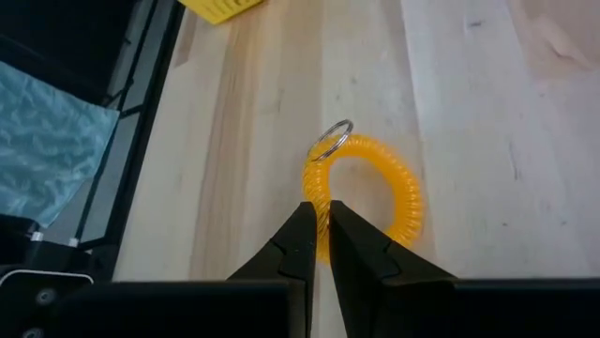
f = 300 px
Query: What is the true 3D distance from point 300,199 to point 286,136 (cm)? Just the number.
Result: 3.8
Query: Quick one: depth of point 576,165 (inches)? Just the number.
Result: 4.1
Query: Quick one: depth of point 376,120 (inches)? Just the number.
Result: 5.8
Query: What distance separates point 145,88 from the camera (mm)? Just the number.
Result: 256
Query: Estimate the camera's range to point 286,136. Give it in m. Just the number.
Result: 0.169
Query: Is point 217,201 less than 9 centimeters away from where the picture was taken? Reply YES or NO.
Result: NO.
